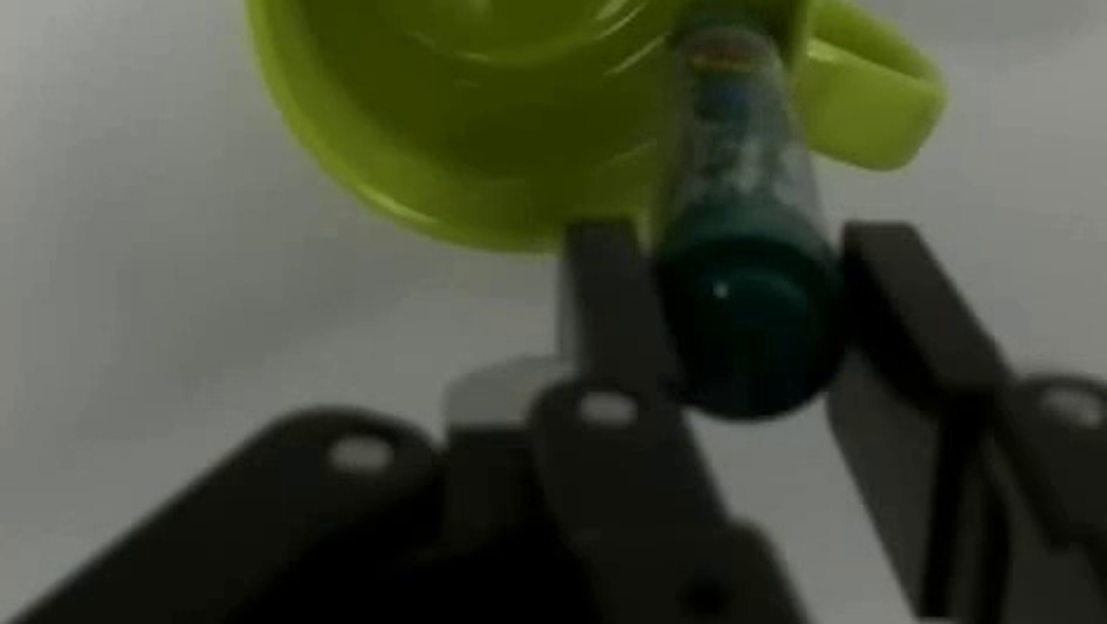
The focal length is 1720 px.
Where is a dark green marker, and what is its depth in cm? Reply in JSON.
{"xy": [739, 242], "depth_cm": 16.3}
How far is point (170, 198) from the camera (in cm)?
36.5
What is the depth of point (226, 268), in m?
0.370
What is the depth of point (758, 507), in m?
0.390
